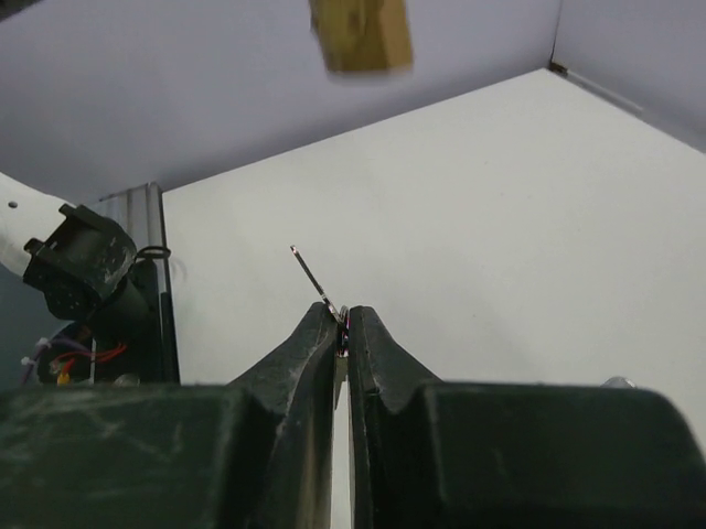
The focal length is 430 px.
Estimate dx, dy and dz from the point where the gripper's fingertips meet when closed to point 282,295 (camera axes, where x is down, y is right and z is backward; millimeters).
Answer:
(21, -74, -345)

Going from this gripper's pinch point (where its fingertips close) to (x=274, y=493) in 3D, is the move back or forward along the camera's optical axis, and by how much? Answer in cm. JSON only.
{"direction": "back", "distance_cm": 10.4}

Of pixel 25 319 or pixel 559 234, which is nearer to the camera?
pixel 559 234

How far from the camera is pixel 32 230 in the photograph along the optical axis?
0.365 m

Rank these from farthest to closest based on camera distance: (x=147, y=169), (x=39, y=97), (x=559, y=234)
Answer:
(x=147, y=169), (x=39, y=97), (x=559, y=234)

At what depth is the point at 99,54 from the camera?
1.828 ft

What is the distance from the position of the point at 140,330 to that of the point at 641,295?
0.521 metres

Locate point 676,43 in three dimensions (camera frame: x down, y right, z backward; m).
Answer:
(-0.294, 0.441, -0.579)

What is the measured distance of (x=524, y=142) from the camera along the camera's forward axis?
0.626 meters

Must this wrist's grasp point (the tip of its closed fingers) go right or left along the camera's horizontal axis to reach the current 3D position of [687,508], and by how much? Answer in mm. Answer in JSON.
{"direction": "right", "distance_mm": 25}

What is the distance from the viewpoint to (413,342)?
1.402ft

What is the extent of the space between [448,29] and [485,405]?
0.787 meters

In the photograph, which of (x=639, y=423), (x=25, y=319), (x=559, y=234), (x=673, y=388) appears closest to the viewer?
(x=639, y=423)

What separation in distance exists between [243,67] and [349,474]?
0.558m

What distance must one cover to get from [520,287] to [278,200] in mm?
345

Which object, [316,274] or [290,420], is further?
[316,274]

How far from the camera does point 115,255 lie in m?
0.408

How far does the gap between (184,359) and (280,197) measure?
10.52 inches

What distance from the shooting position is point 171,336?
0.478 m

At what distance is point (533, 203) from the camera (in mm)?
538

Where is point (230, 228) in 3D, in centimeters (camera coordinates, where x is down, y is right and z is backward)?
(-4.4, -16.4, -59.2)

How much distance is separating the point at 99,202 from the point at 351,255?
0.441m

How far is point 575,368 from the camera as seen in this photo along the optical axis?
1.259 feet

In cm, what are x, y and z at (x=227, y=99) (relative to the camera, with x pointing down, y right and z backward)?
(-24.4, -18.5, -65.3)

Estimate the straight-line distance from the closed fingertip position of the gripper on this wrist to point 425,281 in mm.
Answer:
338

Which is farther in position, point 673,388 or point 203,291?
point 203,291

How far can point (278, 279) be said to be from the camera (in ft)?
1.683
